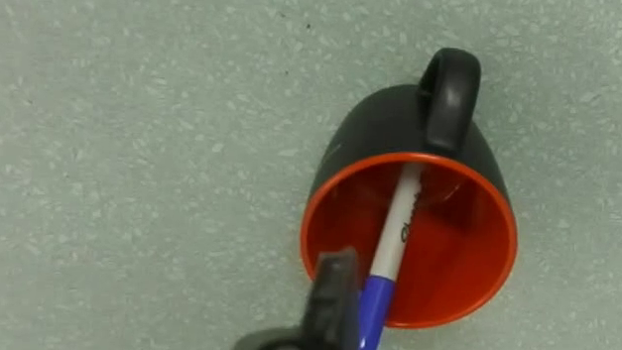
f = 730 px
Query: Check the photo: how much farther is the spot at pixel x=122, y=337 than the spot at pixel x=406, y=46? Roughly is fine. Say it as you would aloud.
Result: Five inches
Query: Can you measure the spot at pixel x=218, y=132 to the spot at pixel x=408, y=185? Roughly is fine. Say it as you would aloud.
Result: Four inches
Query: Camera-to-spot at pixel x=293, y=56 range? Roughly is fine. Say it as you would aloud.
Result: Fourteen inches
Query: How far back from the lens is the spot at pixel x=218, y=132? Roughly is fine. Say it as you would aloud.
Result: Fifteen inches
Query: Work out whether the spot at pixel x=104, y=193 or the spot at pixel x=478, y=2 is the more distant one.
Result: The spot at pixel x=104, y=193
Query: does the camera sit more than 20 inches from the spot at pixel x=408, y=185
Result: No
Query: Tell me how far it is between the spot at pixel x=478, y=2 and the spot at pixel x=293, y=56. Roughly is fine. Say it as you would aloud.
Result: Four inches
